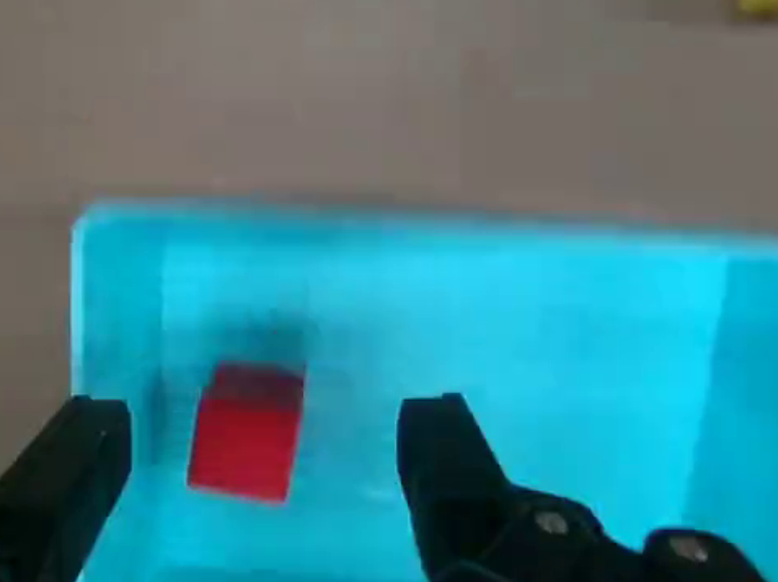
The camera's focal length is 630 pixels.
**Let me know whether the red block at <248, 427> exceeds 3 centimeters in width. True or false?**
True.

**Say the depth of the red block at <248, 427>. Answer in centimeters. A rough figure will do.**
29 centimeters.

